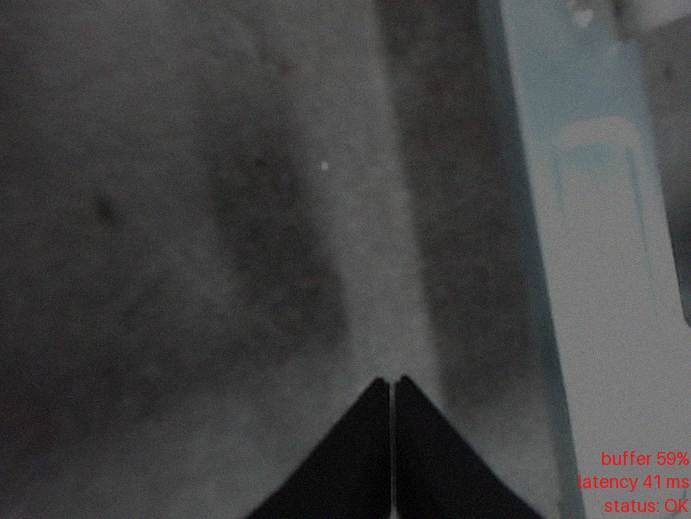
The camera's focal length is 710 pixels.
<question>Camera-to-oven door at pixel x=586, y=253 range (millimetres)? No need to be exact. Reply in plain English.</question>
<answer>Measured from the camera, the oven door at pixel x=586, y=253 is 119 millimeters away.</answer>
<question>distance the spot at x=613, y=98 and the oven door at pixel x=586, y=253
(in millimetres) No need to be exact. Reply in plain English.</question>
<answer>The distance of the spot at x=613, y=98 from the oven door at pixel x=586, y=253 is about 28 millimeters.</answer>
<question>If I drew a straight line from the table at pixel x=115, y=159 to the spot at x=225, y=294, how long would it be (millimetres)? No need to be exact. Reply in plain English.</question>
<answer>The spot at x=225, y=294 lies at a distance from the table at pixel x=115, y=159 of about 31 millimeters.</answer>
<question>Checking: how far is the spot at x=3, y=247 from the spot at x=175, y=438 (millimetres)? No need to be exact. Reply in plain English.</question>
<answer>Taking depth into account, the spot at x=3, y=247 and the spot at x=175, y=438 are 43 millimeters apart.</answer>
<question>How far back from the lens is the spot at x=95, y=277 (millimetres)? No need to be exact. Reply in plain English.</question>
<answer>The distance between the lens and the spot at x=95, y=277 is 125 millimeters.</answer>
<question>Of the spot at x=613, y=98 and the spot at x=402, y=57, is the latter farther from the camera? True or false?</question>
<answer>true</answer>
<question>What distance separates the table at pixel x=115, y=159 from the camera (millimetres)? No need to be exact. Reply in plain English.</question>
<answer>Looking through the camera, the table at pixel x=115, y=159 is about 126 millimeters away.</answer>
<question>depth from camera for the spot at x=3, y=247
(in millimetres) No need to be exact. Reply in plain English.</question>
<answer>The camera is separated from the spot at x=3, y=247 by 119 millimeters.</answer>
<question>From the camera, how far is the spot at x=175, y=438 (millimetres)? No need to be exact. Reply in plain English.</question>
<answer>In camera coordinates, the spot at x=175, y=438 has a depth of 131 millimeters.</answer>
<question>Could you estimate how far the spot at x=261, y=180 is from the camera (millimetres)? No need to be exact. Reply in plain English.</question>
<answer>The spot at x=261, y=180 lies at roughly 138 millimeters from the camera.</answer>
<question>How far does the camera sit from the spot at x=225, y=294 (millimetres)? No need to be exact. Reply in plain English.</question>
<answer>The estimated depth of the spot at x=225, y=294 from the camera is 135 millimeters.</answer>
